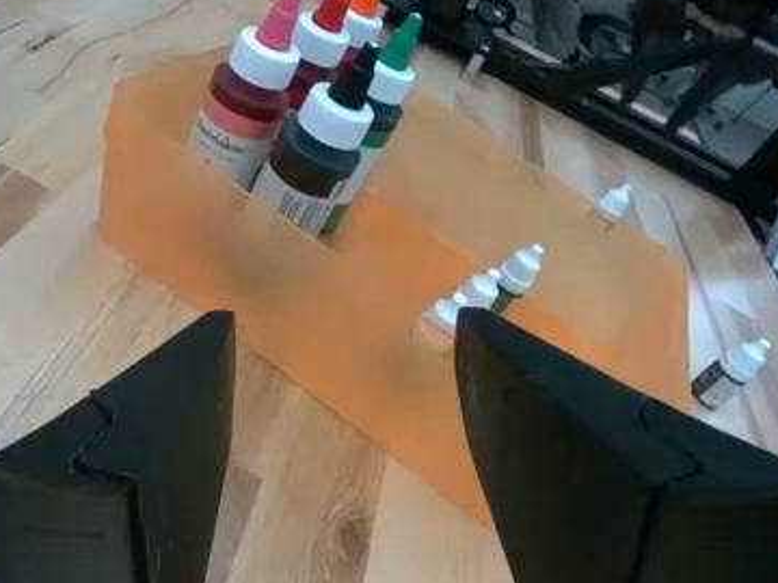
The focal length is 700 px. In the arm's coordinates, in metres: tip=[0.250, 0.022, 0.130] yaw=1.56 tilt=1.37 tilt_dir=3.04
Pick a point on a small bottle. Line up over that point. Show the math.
Small bottle: pixel (727, 376)
Spot straight below the gripper: below the picture
Gap right in the picture ≈ 0.310 m
Gap up in the picture ≈ 0.209 m
Picture right, in the arm's axes = (cos(yaw), sin(yaw)) = (cos(1.56), sin(1.56)) = (0.011, 1.000)
Picture up, in the arm's axes = (-sin(yaw), cos(yaw)) = (-1.000, 0.011)
Move = gap right × picture right + gap up × picture up = 0.310 × (0.011, 1.000) + 0.209 × (-1.000, 0.011) = (-0.206, 0.312) m
Target = tip + move = (0.250, 0.022) + (-0.206, 0.312) = (0.044, 0.334) m
Distance to move = √((-0.206)² + 0.312²) = 0.374 m
Lined up before the move (within 0.02 m)? 0.374 ≥ 0.02, so no
